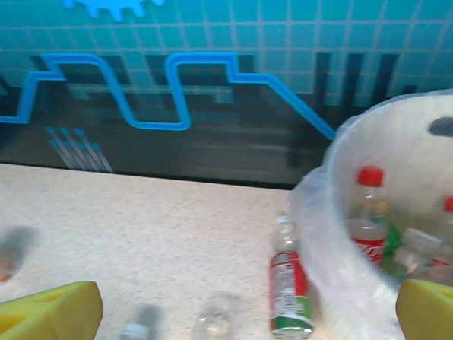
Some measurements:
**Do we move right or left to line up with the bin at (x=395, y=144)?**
right

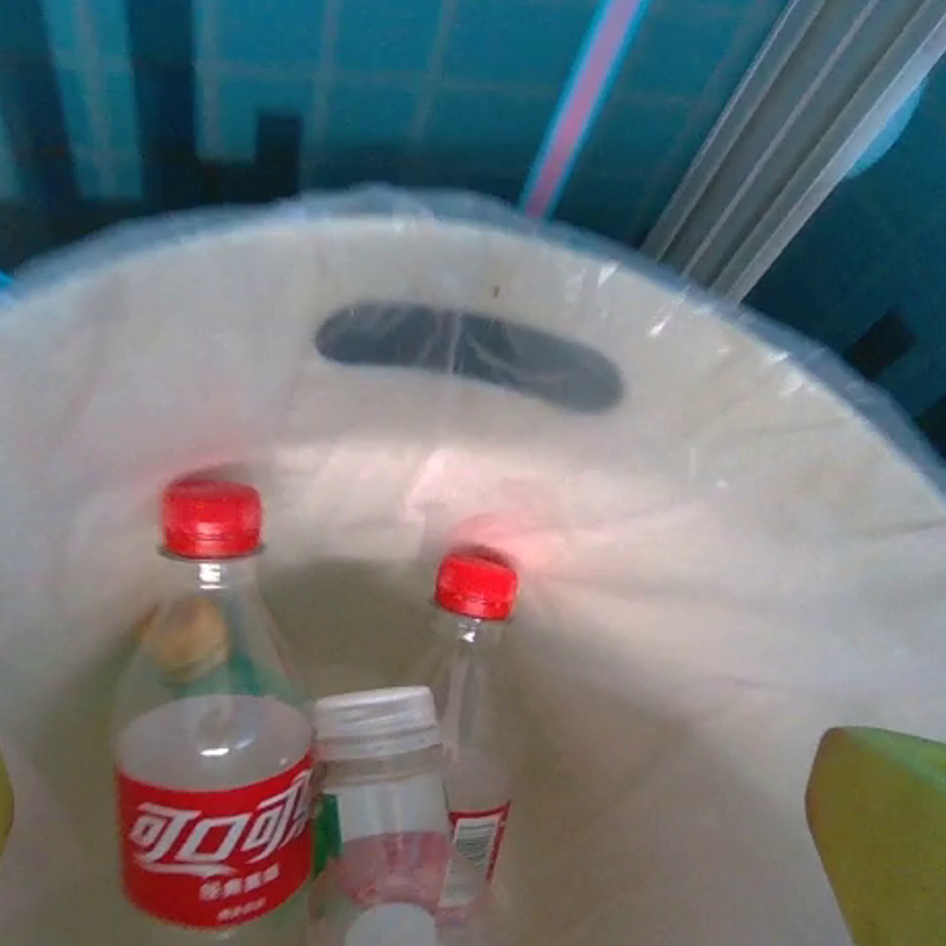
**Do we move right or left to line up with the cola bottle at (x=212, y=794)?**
left

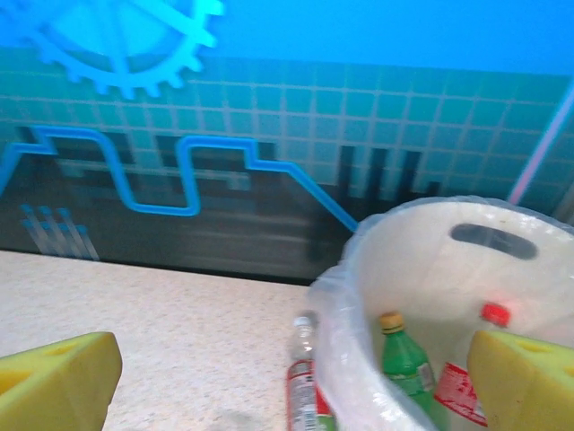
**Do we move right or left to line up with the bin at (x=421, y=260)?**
right

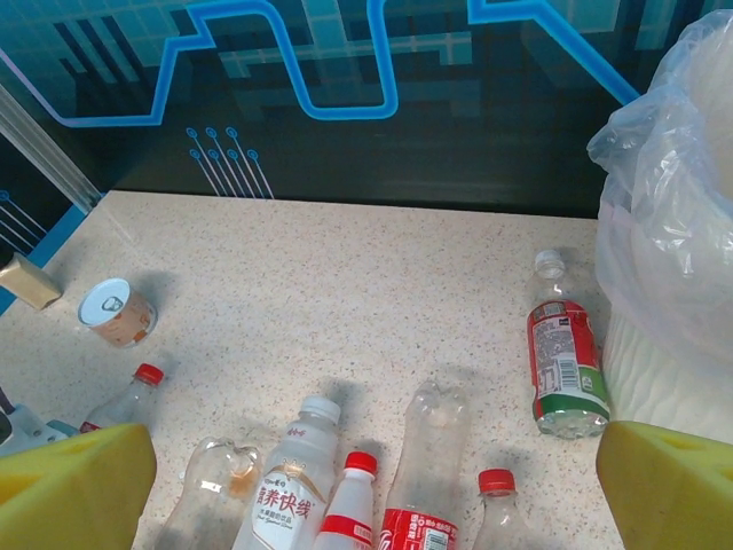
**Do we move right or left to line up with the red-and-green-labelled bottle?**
right

